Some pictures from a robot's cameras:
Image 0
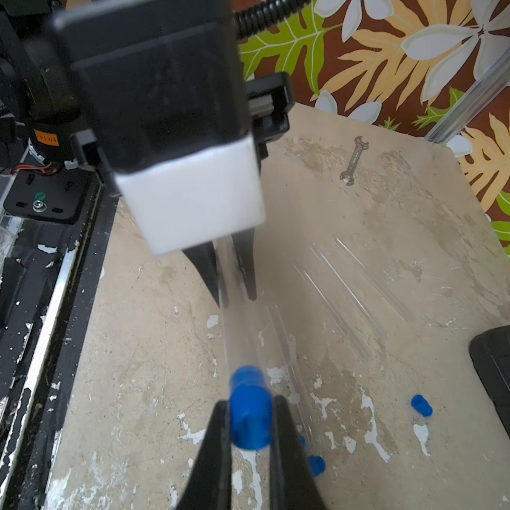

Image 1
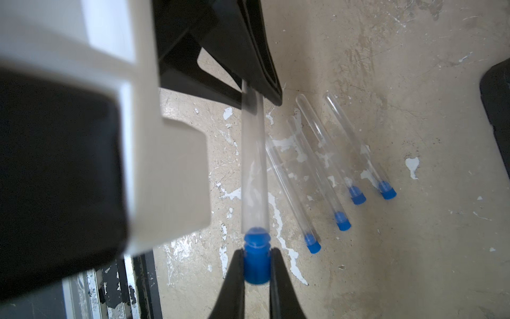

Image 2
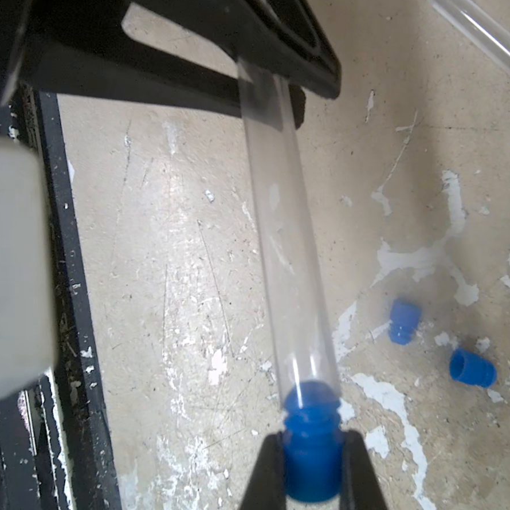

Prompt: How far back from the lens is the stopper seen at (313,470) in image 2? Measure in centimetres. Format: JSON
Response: {"estimate_cm": 8.3}

